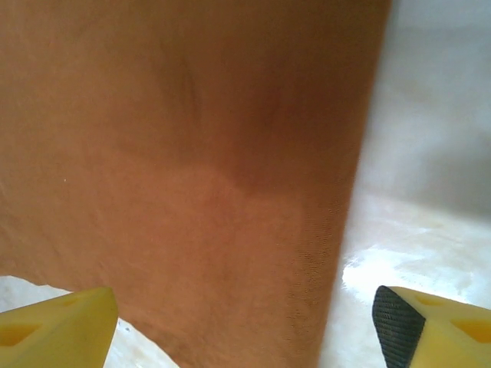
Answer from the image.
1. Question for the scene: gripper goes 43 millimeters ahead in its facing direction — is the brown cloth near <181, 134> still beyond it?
yep
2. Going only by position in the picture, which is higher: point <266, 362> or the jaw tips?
In the picture, the jaw tips appear higher than point <266, 362>.
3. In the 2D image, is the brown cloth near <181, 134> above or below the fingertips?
In the 2D image, the brown cloth near <181, 134> is above the fingertips.
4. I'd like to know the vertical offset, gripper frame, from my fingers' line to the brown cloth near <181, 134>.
In the tool frame, the up-or-down offset from the tool line to the brown cloth near <181, 134> is 29 millimeters up.
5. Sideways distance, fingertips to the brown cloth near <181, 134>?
The lateral shift required before the jaws line up with the brown cloth near <181, 134> is 34 millimeters to the left.
